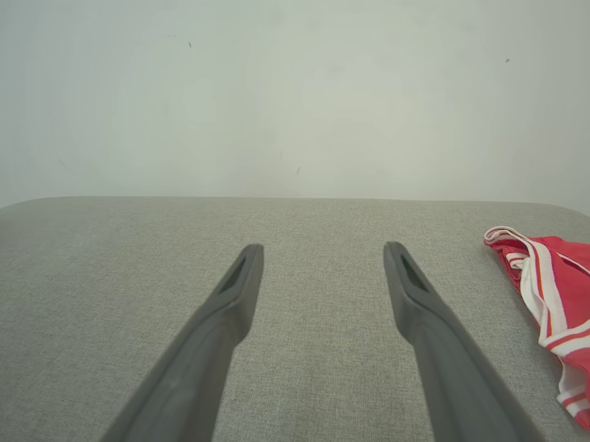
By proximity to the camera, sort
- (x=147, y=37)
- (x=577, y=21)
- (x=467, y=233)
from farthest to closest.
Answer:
(x=147, y=37) > (x=577, y=21) > (x=467, y=233)

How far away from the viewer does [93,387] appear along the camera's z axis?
0.222m

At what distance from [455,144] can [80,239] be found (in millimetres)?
609

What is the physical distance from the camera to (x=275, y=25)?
21.55 inches

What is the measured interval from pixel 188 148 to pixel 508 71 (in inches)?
24.62

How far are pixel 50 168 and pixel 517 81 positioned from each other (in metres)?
1.023

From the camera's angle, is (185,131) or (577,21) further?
(185,131)

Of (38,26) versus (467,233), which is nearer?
(467,233)

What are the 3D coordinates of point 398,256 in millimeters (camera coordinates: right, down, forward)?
(35, 12, 98)

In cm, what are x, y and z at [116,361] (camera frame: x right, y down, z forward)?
(-13.6, 10.7, 23.7)

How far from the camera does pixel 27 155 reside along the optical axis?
2.619 feet

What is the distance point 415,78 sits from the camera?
522 millimetres

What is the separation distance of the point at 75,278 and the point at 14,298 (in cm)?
5.5

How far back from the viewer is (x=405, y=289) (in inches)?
3.31

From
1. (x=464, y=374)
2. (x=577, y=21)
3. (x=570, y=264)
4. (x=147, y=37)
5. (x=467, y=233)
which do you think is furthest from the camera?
(x=147, y=37)

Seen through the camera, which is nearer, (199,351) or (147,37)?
(199,351)

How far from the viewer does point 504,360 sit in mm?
190

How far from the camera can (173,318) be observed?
26.6 cm

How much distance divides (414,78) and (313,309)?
0.464 metres

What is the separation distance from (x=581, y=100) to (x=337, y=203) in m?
0.462

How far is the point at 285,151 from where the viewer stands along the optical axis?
63.5 centimetres

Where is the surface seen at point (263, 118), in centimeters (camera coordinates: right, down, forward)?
(-5.9, -20.1, 61.8)

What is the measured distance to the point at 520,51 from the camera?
463mm
